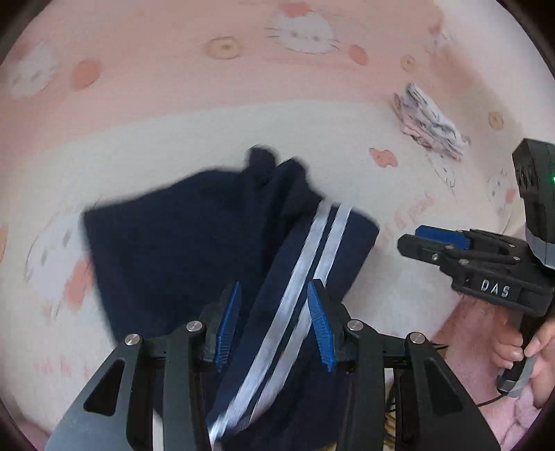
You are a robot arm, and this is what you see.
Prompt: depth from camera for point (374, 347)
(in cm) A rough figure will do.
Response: Close to 6 centimeters.

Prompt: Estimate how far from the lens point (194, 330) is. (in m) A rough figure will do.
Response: Looks like 0.07 meters.

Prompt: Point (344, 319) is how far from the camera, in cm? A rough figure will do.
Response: Estimated at 8 centimeters.

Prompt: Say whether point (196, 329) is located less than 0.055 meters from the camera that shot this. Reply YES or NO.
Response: NO.

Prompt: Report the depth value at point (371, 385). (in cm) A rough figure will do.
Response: I'd say 5 centimeters.

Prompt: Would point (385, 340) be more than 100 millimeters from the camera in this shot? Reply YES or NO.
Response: NO.

